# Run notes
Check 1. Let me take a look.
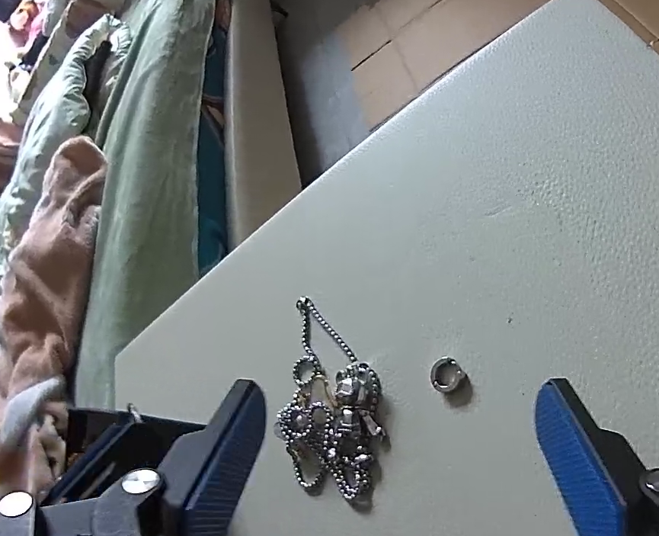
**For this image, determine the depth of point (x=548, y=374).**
14.0 centimeters

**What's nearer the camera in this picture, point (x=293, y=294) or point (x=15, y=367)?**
point (x=293, y=294)

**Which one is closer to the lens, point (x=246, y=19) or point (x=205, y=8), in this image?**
point (x=205, y=8)

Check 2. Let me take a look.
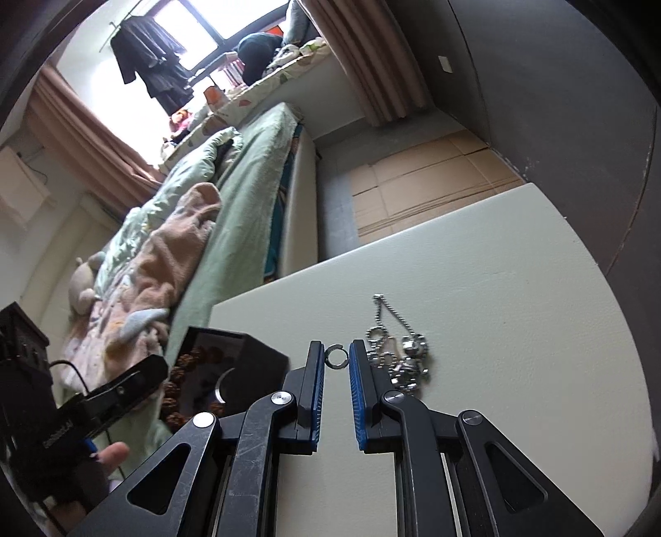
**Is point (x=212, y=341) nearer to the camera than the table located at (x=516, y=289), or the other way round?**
the table located at (x=516, y=289)

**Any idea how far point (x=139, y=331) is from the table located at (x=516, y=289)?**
51.6 centimeters

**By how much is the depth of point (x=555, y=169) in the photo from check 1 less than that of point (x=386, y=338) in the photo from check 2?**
4.1 centimeters

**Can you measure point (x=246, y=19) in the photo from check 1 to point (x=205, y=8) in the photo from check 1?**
18.4 centimeters

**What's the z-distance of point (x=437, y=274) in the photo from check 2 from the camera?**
20.6 centimeters

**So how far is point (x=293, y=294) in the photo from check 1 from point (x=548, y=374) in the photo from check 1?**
13.9 centimeters

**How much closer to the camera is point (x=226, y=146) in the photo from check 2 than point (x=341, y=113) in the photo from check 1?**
25.3 centimeters

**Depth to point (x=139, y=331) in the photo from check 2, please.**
33.9 centimeters

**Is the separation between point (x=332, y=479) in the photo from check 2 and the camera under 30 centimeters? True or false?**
true

